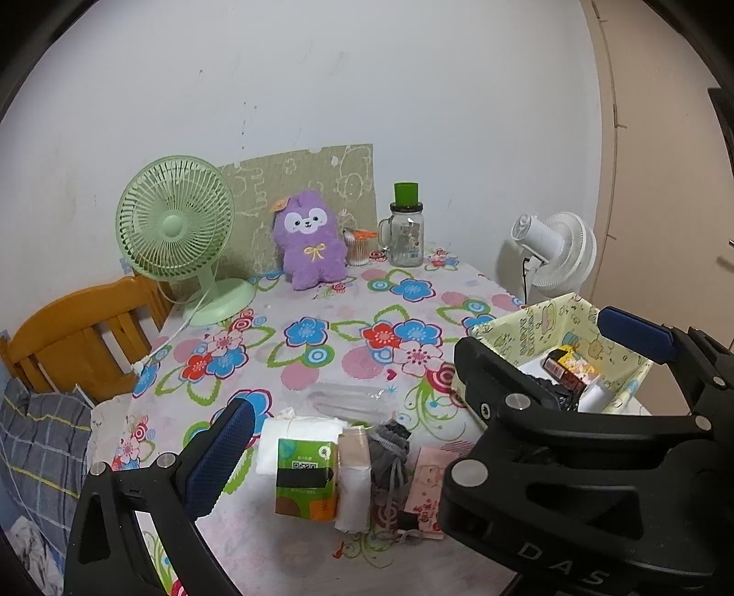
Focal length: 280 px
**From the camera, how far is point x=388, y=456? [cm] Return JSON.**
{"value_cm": 23.3}

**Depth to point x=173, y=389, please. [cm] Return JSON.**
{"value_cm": 34.1}

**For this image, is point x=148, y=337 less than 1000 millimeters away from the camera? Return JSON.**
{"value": true}

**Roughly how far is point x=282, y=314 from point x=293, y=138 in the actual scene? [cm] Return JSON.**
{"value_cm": 40.2}

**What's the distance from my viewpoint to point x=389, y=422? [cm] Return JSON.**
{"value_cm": 25.4}

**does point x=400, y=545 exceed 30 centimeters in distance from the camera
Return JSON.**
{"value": false}

